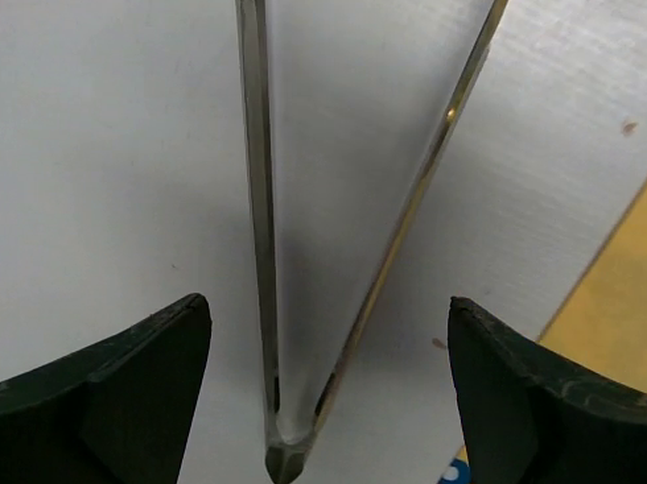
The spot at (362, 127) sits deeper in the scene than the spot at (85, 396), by 4.1 inches.
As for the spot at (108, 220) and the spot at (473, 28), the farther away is the spot at (108, 220).
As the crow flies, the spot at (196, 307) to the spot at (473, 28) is 4.9 inches.
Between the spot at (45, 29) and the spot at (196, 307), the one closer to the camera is the spot at (196, 307).
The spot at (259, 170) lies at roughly 7.9 inches from the camera.
